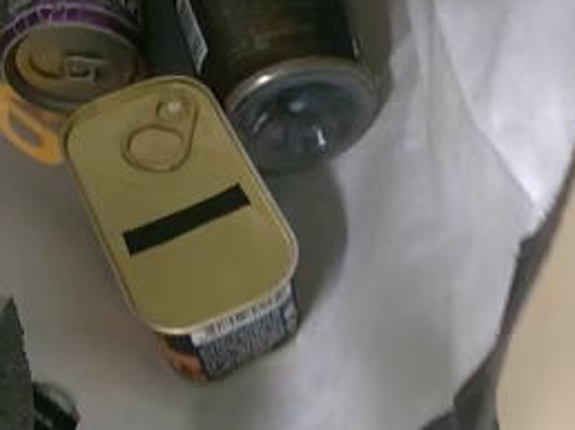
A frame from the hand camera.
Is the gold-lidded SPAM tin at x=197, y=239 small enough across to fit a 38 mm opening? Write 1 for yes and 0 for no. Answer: 0
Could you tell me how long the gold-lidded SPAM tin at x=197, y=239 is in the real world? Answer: Taking its longest dimension, the gold-lidded SPAM tin at x=197, y=239 measures about 105 mm.
